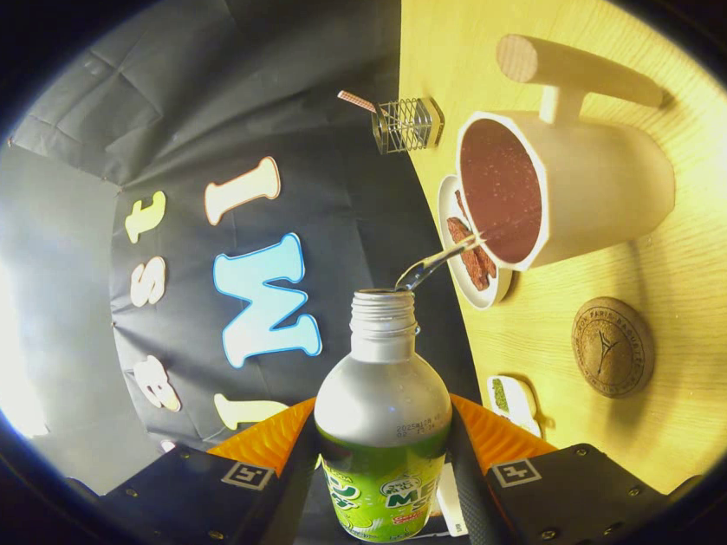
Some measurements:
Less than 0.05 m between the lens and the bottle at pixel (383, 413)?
no
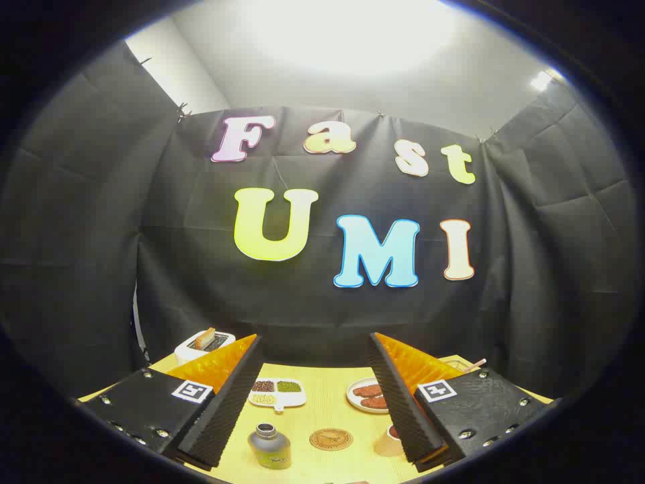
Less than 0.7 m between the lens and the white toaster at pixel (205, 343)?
yes
